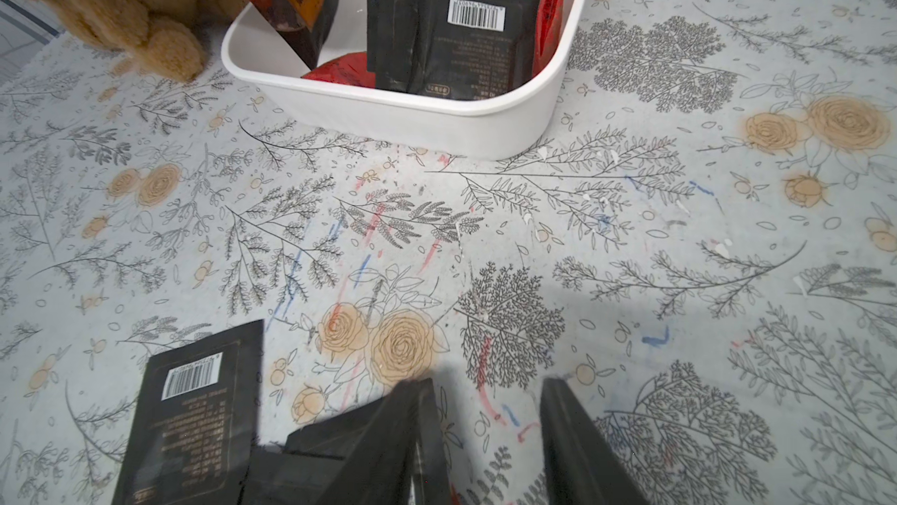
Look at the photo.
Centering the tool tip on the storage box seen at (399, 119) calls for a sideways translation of fifty-one millimetres left.
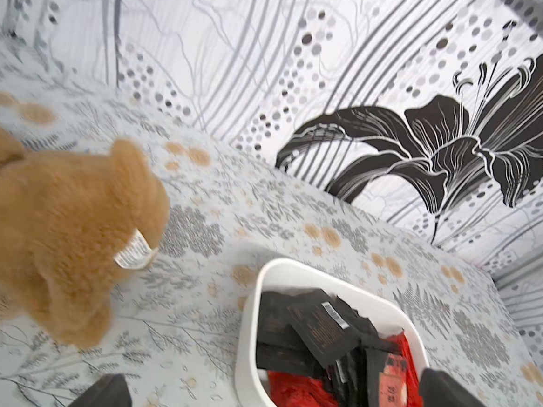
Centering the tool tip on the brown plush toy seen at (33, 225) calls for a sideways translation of one hundred sixty-seven millimetres left.
